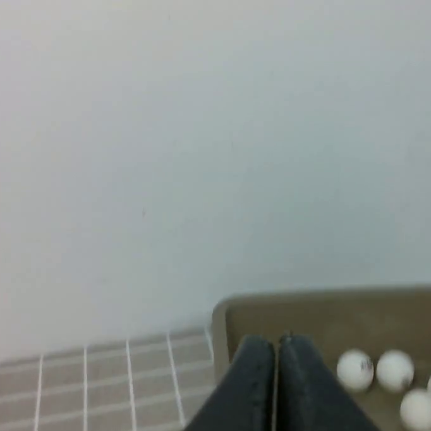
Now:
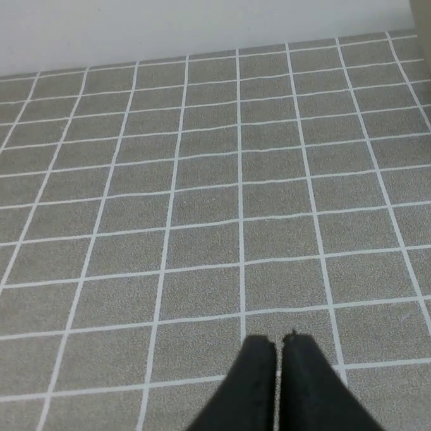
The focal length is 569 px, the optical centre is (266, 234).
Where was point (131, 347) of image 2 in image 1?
out of view
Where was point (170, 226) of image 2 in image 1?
out of view
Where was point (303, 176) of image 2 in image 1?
out of view
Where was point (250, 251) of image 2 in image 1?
out of view
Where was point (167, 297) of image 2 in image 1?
out of view
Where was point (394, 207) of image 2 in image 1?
out of view
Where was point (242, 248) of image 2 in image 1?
out of view
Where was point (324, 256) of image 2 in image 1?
out of view
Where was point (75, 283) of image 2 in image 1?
out of view
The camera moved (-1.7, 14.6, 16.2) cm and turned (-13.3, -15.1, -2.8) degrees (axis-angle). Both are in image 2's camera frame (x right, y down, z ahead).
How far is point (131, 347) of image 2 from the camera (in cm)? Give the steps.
Match in image 1: out of view, so can't triangulate
Depth ~ 29.2 cm
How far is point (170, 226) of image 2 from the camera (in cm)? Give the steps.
Match in image 1: out of view, so can't triangulate
Depth ~ 35.9 cm
